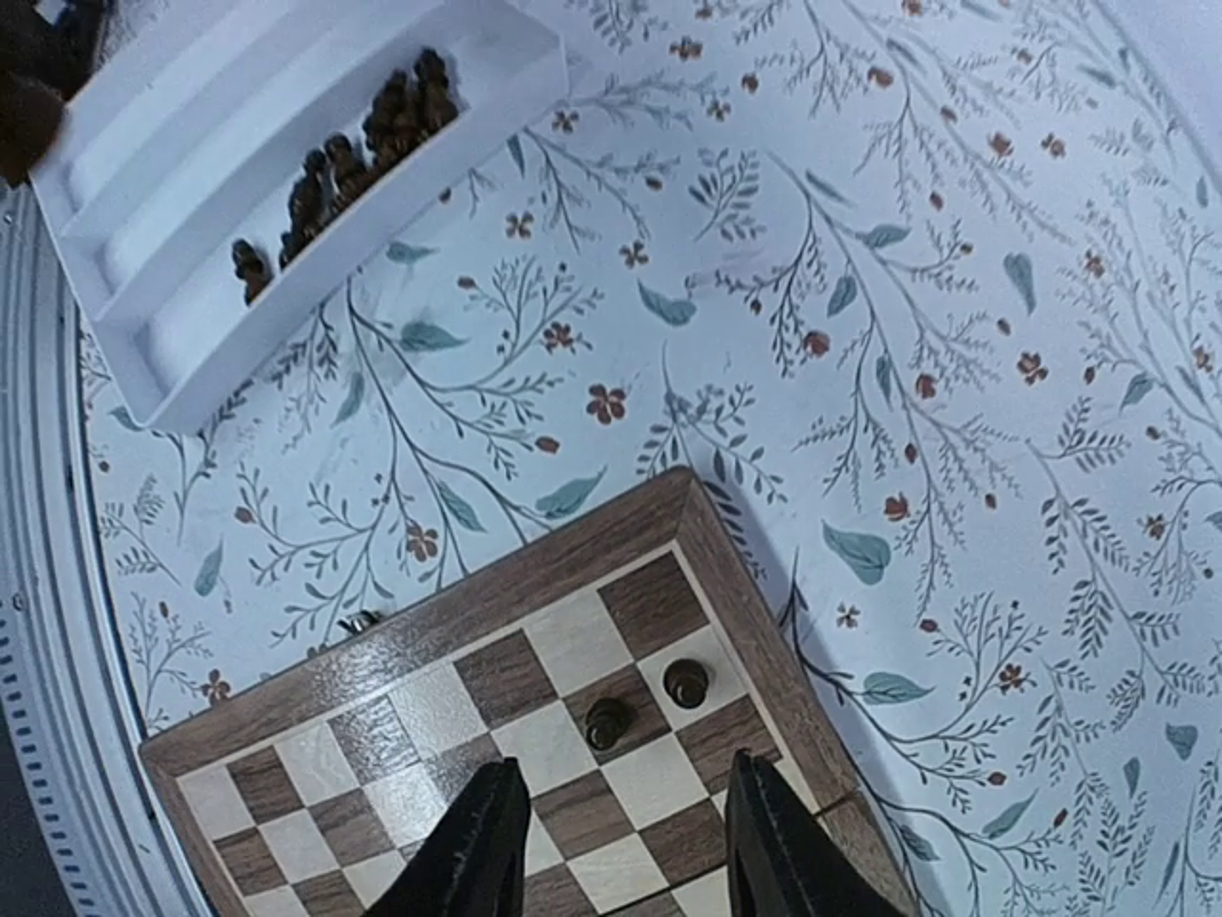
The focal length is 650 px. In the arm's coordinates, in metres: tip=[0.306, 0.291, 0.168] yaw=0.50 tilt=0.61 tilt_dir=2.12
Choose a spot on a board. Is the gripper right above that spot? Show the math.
Board: pixel (308, 784)
Spot straight below the gripper: (634, 661)
Offset right in the picture: about -0.134 m
Offset up in the picture: about -0.058 m
Picture right, in the arm's axes = (cos(yaw), sin(yaw)) = (cos(0.50), sin(0.50)) = (0.878, 0.479)
Picture up, in the arm's axes = (-sin(yaw), cos(yaw)) = (-0.479, 0.878)
Move = offset right * picture right + offset up * picture up = -0.134 * (0.878, 0.479) + (-0.058) * (-0.479, 0.878) = (-0.090, -0.115) m
Goal = tip + move = (0.306, 0.291) + (-0.090, -0.115) = (0.216, 0.176) m
Distance to move = sqrt((-0.090)^2 + (-0.115)^2) = 0.146 m
Lined up (within 0.02 m)? 0.146 >= 0.02, so no
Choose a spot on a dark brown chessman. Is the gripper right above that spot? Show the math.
Dark brown chessman: pixel (252, 272)
Spot straight below the gripper: (634, 661)
Offset right in the picture: about -0.179 m
Offset up in the picture: about 0.173 m
Picture right, in the arm's axes = (cos(yaw), sin(yaw)) = (cos(0.50), sin(0.50)) = (0.878, 0.479)
Picture up, in the arm's axes = (-sin(yaw), cos(yaw)) = (-0.479, 0.878)
Move = offset right * picture right + offset up * picture up = -0.179 * (0.878, 0.479) + 0.173 * (-0.479, 0.878) = (-0.240, 0.066) m
Goal = tip + move = (0.306, 0.291) + (-0.240, 0.066) = (0.066, 0.357) m
Distance to move = sqrt((-0.240)^2 + 0.066^2) = 0.249 m
Lined up (within 0.02 m)? 0.249 >= 0.02, so no
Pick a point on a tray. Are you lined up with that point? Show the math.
Tray: pixel (176, 161)
Spot straight below the gripper: (634, 661)
Offset right in the picture: about -0.259 m
Offset up in the picture: about 0.261 m
Picture right, in the arm's axes = (cos(yaw), sin(yaw)) = (cos(0.50), sin(0.50)) = (0.878, 0.479)
Picture up, in the arm's axes = (-sin(yaw), cos(yaw)) = (-0.479, 0.878)
Move = offset right * picture right + offset up * picture up = -0.259 * (0.878, 0.479) + 0.261 * (-0.479, 0.878) = (-0.352, 0.105) m
Goal = tip + move = (0.306, 0.291) + (-0.352, 0.105) = (-0.046, 0.396) m
Distance to move = sqrt((-0.352)^2 + 0.105^2) = 0.367 m
Lined up (within 0.02 m)? 0.367 >= 0.02, so no
